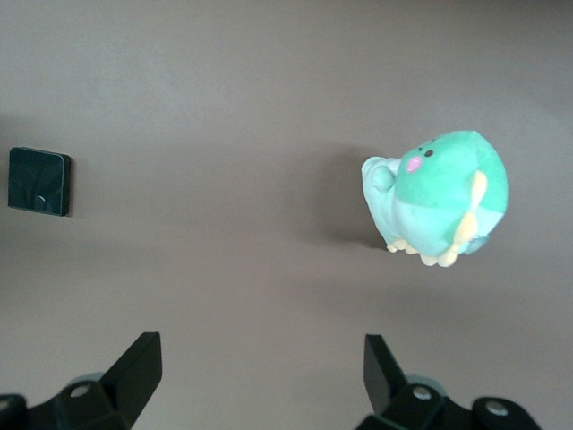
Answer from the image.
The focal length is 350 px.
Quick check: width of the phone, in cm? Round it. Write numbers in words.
Eight centimetres
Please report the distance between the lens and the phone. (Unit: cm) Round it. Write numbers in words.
Forty-six centimetres
